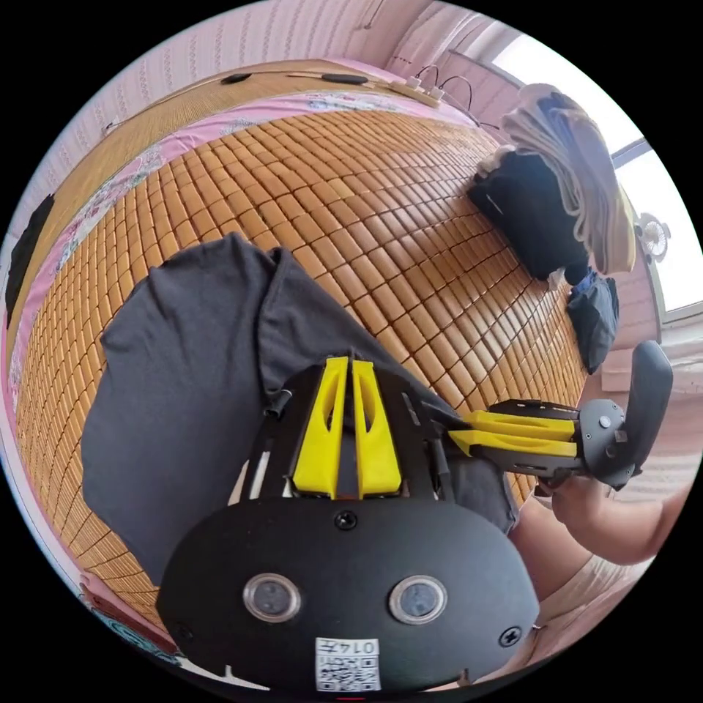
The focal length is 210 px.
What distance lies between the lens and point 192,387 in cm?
15.8

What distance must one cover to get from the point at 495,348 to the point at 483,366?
0.038m

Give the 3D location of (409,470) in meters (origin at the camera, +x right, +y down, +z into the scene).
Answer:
(0.018, 0.038, 0.063)

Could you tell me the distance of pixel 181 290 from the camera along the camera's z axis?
16.1cm

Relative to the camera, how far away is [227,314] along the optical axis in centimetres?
17.3

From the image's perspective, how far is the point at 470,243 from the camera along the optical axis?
0.268m

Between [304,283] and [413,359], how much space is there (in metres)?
0.139

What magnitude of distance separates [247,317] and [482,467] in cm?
33.0

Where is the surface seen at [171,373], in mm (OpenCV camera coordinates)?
(-180, 15, 154)

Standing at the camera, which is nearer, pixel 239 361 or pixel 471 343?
pixel 239 361

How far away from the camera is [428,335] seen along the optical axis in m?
0.229

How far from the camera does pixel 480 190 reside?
25.4 centimetres

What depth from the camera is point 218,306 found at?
17.1 cm

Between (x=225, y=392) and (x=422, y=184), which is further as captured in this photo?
(x=422, y=184)

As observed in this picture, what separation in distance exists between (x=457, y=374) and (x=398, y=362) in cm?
8.3

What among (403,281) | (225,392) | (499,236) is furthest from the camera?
(499,236)

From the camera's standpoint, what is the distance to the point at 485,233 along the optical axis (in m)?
0.282

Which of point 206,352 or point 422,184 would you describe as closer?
point 206,352

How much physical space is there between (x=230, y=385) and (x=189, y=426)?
0.060 m

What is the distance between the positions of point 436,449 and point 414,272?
21.7 cm

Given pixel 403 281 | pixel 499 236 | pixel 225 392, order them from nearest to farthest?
pixel 225 392
pixel 403 281
pixel 499 236

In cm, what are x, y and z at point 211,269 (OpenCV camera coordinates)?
(-14.7, -9.0, 16.9)

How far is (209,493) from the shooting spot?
0.146 metres
